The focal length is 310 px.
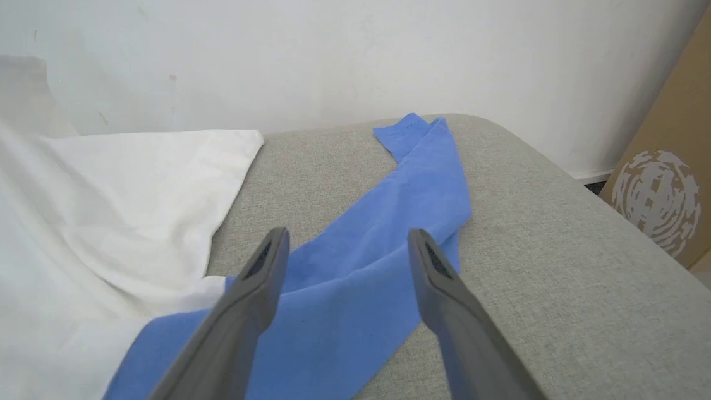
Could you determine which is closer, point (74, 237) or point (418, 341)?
point (418, 341)

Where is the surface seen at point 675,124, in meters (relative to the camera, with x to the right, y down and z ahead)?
(0.609, -0.143, 0.571)

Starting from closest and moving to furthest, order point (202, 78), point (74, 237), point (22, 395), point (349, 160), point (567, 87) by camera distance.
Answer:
point (22, 395)
point (74, 237)
point (349, 160)
point (202, 78)
point (567, 87)

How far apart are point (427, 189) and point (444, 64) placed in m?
0.33

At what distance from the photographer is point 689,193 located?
0.57m

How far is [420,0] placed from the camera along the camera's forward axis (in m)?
0.42

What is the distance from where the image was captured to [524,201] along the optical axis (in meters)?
0.27

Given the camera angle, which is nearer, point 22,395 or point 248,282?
point 248,282

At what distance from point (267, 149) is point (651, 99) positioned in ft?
2.67

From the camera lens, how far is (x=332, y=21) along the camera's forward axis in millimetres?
410

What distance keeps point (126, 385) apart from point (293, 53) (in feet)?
1.33

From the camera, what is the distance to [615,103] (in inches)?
24.96

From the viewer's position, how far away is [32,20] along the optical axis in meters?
0.33

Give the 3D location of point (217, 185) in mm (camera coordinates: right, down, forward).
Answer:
(-122, -13, 271)

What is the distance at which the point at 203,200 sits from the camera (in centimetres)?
25.4

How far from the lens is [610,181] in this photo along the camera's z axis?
2.370ft

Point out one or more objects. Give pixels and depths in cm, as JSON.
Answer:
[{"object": "cardboard box", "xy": [687, 161], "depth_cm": 56.5}, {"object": "pale round emblem", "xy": [655, 201], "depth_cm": 63.3}, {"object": "wall", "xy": [326, 35], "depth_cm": 42.0}]

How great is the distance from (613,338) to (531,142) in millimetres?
558
